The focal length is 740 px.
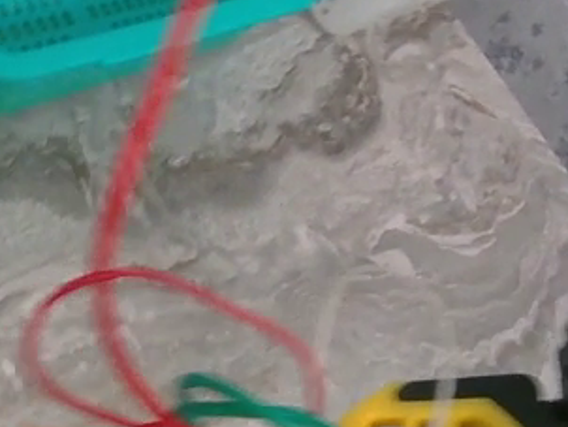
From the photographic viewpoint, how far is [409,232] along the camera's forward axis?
0.516 metres

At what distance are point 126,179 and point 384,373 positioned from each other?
0.196m

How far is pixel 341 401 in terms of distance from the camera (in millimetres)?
433

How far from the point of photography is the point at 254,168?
1.556 feet

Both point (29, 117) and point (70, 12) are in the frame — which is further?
point (70, 12)

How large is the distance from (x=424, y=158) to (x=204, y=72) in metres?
0.179

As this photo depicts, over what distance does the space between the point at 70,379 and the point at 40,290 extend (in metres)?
0.048

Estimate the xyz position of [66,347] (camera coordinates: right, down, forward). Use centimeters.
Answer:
(-11.0, 6.8, 36.8)

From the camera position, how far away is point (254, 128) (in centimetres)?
48.8

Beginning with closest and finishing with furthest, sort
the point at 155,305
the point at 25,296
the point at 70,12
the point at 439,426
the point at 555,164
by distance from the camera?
the point at 439,426 < the point at 25,296 < the point at 155,305 < the point at 70,12 < the point at 555,164

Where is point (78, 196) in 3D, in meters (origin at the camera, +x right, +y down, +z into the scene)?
(-0.114, -0.009, 0.406)

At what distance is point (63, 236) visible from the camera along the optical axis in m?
0.392

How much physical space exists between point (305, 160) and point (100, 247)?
0.524 feet

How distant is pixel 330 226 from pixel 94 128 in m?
0.162

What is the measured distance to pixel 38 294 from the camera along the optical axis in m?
0.373

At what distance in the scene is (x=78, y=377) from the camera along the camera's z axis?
365 mm

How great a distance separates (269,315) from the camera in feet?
1.425

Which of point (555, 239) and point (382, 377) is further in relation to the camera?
point (555, 239)

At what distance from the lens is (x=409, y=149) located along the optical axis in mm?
552

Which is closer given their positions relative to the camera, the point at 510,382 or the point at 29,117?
the point at 510,382

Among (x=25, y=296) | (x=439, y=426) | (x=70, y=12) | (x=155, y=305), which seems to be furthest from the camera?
(x=70, y=12)

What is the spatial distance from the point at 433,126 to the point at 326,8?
0.124m

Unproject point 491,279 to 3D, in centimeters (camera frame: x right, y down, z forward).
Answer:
(15.0, 4.8, 53.7)
